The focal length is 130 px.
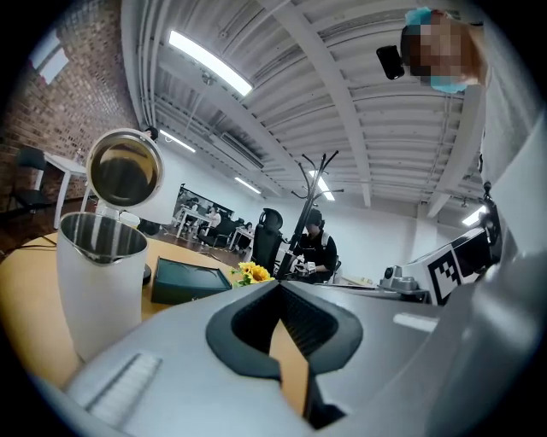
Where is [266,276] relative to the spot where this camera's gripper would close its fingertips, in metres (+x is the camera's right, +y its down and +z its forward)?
(-0.042, 0.164, 0.334)

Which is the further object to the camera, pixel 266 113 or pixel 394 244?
pixel 394 244

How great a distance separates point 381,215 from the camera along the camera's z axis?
2.862 meters

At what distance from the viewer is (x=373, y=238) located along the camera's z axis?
9.265ft

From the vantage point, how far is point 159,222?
0.901 ft

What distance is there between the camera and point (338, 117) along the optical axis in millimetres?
1550

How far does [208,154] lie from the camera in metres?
4.211

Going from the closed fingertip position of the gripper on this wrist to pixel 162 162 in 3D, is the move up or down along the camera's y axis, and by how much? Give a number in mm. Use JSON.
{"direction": "up", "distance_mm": 143}

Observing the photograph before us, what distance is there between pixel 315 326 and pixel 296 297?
0.025m

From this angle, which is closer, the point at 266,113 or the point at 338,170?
the point at 266,113

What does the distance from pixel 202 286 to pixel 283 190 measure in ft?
15.828

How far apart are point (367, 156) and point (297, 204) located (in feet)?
8.970

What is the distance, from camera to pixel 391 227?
262.9 centimetres

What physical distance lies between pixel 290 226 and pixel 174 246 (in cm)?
383.3

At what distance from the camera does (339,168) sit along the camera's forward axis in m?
2.715

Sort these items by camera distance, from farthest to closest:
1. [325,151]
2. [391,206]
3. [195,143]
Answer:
1. [195,143]
2. [391,206]
3. [325,151]

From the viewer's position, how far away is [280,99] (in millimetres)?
1610

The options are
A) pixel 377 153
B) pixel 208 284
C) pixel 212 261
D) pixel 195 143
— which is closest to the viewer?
pixel 208 284

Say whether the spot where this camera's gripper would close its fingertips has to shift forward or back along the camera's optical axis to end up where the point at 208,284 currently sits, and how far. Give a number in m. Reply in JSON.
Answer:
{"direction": "forward", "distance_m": 0.252}

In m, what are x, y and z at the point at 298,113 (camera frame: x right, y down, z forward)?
(0.377, -1.703, 1.768)

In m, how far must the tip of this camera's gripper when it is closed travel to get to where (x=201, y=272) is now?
0.438

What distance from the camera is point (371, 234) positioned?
114.03 inches

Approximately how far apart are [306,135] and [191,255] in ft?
8.557

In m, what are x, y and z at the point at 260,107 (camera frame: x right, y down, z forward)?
(-0.276, -1.965, 1.894)

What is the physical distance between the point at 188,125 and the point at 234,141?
1.220 metres

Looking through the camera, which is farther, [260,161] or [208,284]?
[260,161]

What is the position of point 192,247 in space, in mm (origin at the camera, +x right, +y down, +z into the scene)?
(-2049, 736, 2834)
